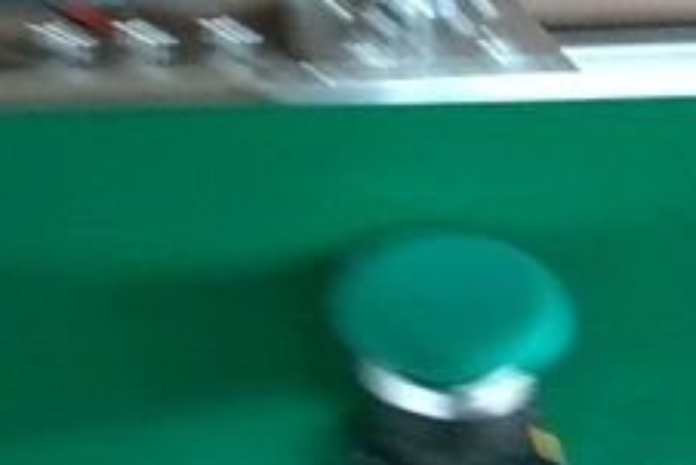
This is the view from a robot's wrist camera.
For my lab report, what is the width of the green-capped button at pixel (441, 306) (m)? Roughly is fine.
0.03 meters
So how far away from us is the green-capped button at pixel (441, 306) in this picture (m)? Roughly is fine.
0.21 meters
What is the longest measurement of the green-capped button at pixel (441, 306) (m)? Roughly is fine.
0.04 meters
